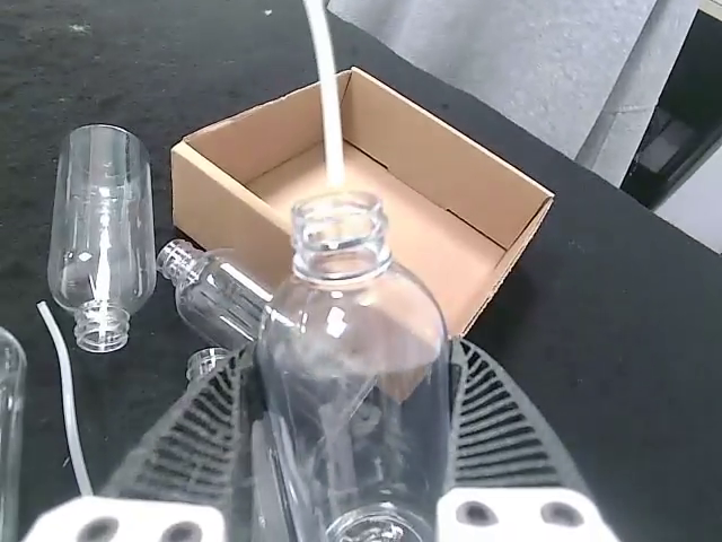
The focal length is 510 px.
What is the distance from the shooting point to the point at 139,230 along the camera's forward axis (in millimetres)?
231

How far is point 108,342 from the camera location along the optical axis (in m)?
0.203

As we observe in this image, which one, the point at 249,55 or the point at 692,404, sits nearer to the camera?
the point at 692,404

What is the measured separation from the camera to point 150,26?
38.7cm

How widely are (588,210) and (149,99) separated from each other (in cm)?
31.9

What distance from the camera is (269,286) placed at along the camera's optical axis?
0.828ft

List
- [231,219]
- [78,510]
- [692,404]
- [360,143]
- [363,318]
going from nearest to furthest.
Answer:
1. [78,510]
2. [363,318]
3. [231,219]
4. [692,404]
5. [360,143]

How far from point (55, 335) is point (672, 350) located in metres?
0.334

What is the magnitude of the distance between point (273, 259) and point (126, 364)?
0.252ft

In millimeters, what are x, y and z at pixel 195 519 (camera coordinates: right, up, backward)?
(-24, -38, -76)

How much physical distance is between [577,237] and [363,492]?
11.67 inches

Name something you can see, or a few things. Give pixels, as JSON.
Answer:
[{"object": "clear plastic bottle", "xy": [351, 306]}]

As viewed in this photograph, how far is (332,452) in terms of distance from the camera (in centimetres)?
11.0

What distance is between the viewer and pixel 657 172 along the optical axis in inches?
49.29

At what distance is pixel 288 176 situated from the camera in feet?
1.055

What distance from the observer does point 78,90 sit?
1.051 ft

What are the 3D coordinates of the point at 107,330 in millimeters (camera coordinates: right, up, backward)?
(-98, -26, -202)

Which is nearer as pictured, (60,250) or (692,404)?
(60,250)
